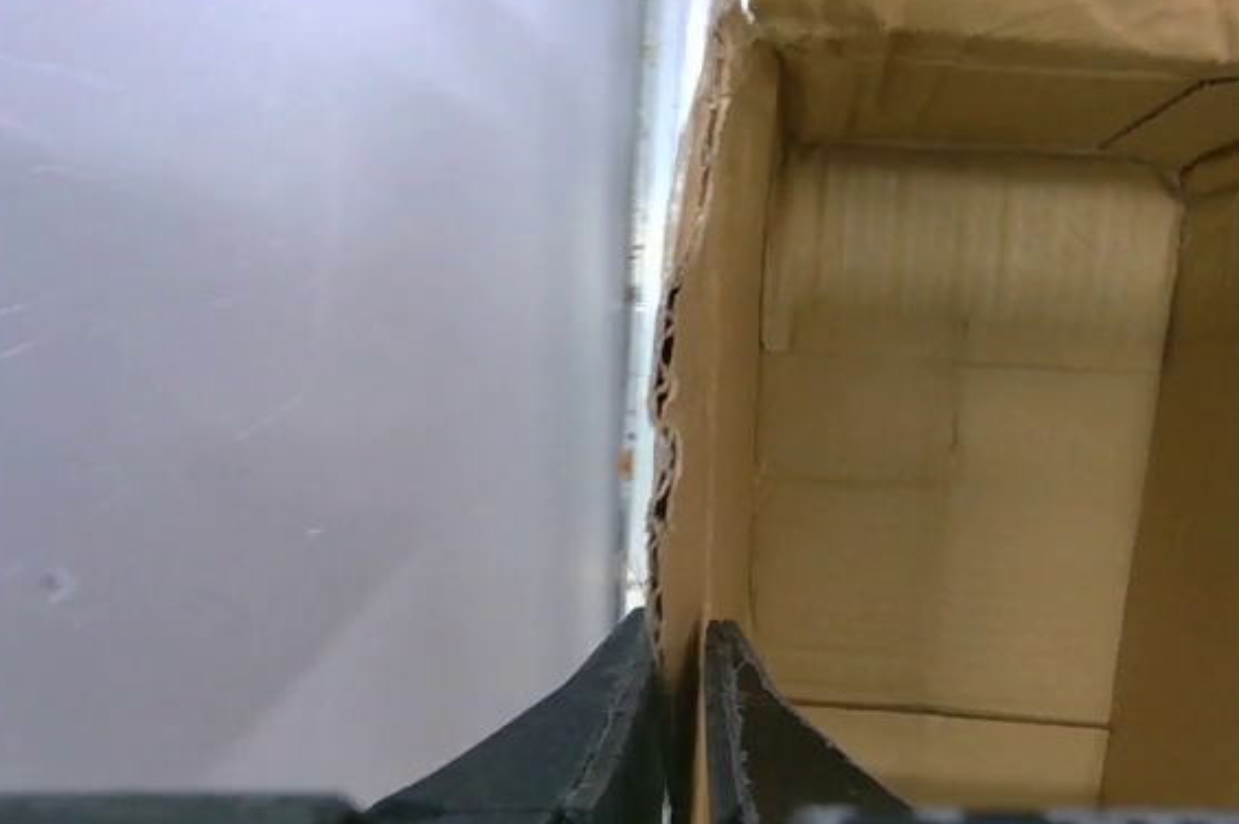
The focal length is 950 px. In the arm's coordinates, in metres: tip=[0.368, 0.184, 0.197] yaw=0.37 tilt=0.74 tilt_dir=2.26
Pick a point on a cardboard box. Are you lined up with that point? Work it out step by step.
Cardboard box: pixel (1152, 505)
Going straight down, the gripper lands at: (844, 489)
Error right in the image ≈ 0.090 m
Error up in the image ≈ -0.002 m
Image right, in the arm's axes = (cos(yaw), sin(yaw)) = (cos(0.37), sin(0.37)) = (0.932, 0.362)
Image up, in the arm's axes = (-sin(yaw), cos(yaw)) = (-0.362, 0.932)
Move = error right × image right + error up × image up = 0.090 × (0.932, 0.362) + (-0.002) × (-0.362, 0.932) = (0.085, 0.031) m
Goal = tip + move = (0.368, 0.184) + (0.085, 0.031) = (0.453, 0.215) m
Distance to move = √(0.085² + 0.031²) = 0.090 m
Lined up (within 0.02 m)? 0.090 ≥ 0.02, so no
